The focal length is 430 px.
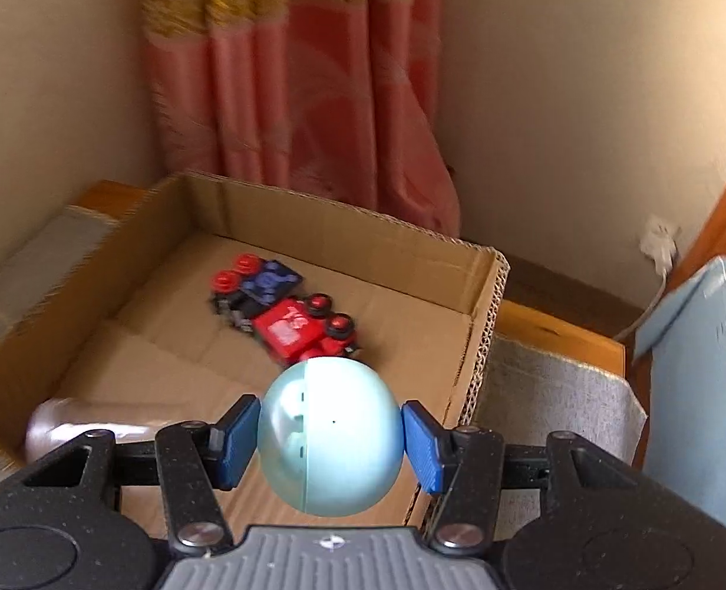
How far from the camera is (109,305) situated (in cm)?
27.9

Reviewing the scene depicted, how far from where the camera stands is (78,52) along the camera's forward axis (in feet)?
1.090

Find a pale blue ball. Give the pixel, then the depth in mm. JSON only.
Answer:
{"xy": [332, 435], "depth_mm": 119}

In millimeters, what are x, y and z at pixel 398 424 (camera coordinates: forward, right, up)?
(129, 11, -39)

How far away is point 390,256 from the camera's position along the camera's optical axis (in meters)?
0.305

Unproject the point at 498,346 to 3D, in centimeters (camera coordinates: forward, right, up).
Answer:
(31.5, 10.1, -3.8)

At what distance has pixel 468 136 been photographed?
0.926m

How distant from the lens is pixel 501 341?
31.8cm

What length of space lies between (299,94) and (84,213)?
0.340 meters

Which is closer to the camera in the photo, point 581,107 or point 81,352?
point 81,352

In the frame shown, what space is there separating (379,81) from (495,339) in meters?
0.449

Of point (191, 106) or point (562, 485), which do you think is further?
point (191, 106)

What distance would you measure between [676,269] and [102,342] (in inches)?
41.49

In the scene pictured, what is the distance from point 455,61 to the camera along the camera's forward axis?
2.664 feet

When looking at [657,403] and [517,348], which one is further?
[657,403]

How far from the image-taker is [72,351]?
25.2 cm

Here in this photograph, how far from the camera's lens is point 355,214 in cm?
29.2

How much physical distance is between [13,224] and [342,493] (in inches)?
16.86
